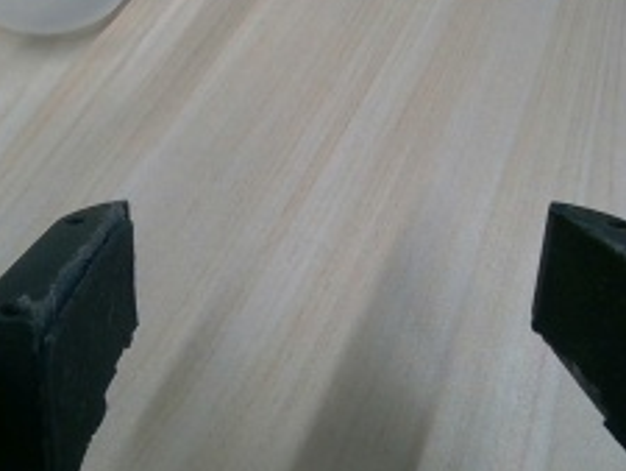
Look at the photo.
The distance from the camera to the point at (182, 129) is 5.9 inches.
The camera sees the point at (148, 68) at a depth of 6.2 inches.
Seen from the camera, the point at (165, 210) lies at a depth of 5.5 inches.
